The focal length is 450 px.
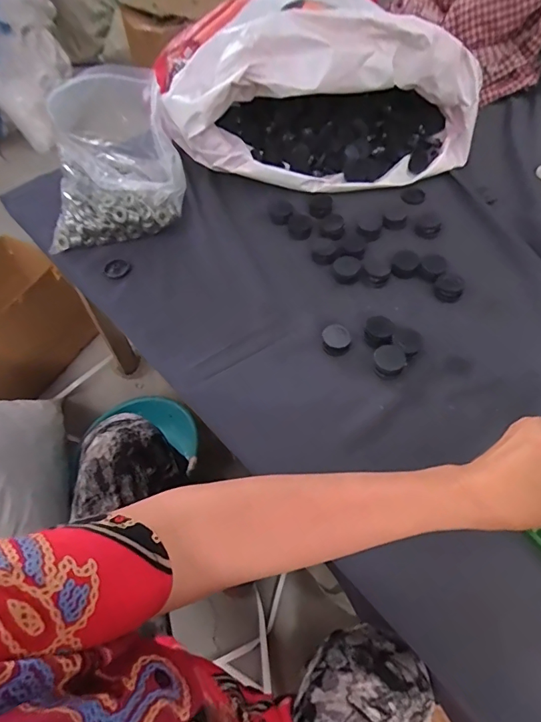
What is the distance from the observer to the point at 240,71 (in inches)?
23.20

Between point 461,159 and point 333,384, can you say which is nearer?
point 333,384

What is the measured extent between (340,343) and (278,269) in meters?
0.149

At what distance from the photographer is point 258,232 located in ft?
2.111

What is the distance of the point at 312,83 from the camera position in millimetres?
595

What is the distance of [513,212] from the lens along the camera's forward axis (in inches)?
25.43

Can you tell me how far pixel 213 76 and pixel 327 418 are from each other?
51.9 centimetres

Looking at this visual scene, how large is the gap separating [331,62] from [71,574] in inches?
25.65

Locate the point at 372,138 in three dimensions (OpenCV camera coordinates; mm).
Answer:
(167, -366, 733)

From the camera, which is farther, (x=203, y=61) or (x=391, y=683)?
(x=203, y=61)

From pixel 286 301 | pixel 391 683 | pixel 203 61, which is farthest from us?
pixel 203 61

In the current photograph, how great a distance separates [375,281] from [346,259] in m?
0.054

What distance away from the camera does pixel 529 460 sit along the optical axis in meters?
0.321

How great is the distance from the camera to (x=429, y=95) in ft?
2.146

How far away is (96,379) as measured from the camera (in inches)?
41.98

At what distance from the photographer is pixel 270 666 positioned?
0.749 m

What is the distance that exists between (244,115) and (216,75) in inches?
5.82

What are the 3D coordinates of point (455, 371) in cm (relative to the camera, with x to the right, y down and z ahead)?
(20.6, 1.2, 49.6)

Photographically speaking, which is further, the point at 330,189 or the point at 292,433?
the point at 330,189

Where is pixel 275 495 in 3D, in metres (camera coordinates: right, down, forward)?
(0.004, 0.099, 0.329)

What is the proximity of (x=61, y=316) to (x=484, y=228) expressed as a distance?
890 millimetres

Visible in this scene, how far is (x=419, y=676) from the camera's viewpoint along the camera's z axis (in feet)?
1.324

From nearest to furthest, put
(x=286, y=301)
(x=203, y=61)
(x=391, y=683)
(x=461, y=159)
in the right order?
(x=391, y=683) → (x=286, y=301) → (x=203, y=61) → (x=461, y=159)
